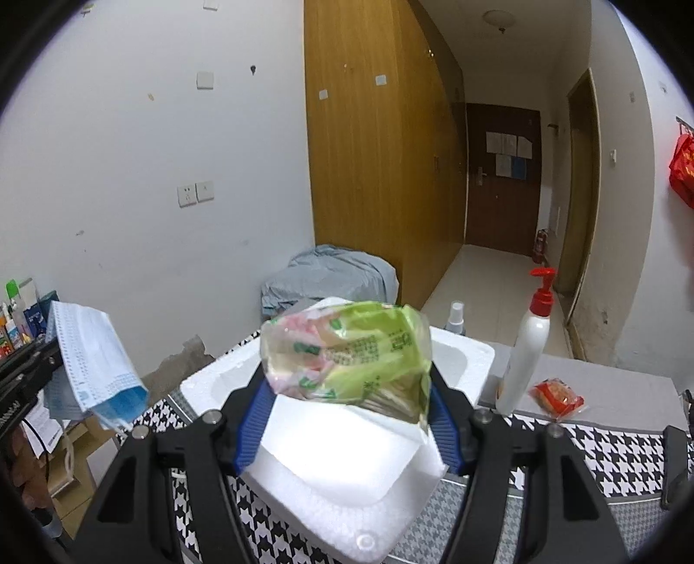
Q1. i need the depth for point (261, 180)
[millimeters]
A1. 1190 mm

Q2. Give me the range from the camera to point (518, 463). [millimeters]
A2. 58 mm

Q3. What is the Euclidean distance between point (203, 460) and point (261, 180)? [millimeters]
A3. 1351 mm

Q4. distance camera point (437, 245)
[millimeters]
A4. 2116 mm

